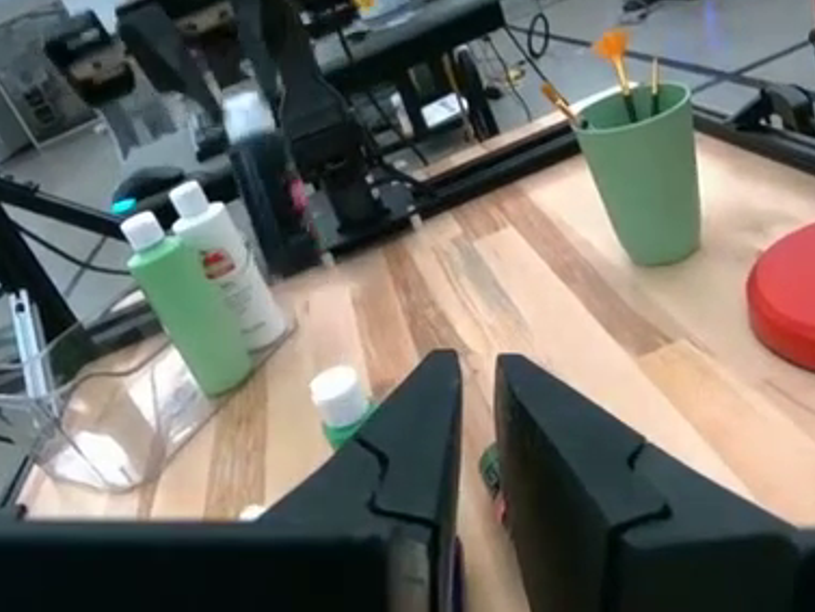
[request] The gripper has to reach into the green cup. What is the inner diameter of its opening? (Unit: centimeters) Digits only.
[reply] 7.3
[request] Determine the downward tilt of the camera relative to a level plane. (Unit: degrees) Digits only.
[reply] 28
